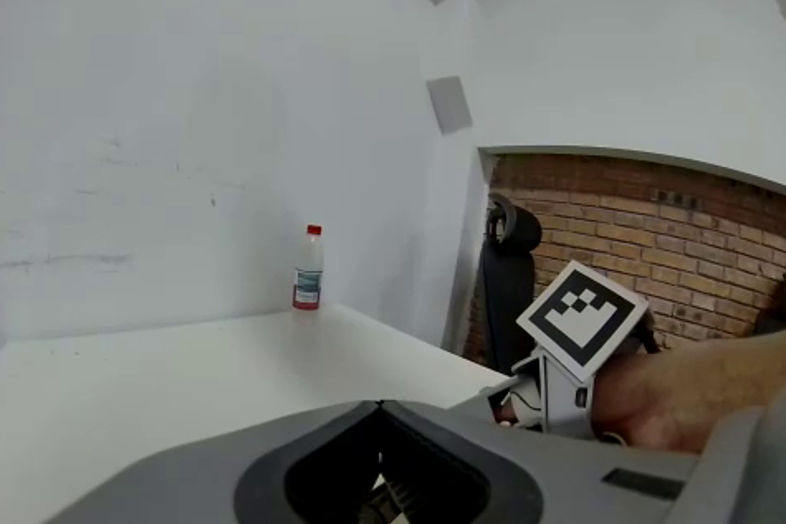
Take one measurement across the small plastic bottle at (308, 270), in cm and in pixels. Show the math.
True size ≈ 19.6 cm
Edge pixels: (305, 310), (313, 226)
Size in pixels = √((313 - 305)² + (310 - 226)²) = 84 px
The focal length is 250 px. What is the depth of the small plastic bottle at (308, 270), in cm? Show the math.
Distance from the camera = focal length · true size / size in pixels = 250 · 19.6 / 84 = 58.3 cm
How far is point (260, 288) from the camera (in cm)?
58.4
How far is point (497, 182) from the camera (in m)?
1.130
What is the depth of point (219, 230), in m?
0.488
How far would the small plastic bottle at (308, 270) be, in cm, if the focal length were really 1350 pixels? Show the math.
Distance from the camera = focal length · true size / size in pixels = 1350 · 19.6 / 84 = 315.0 cm
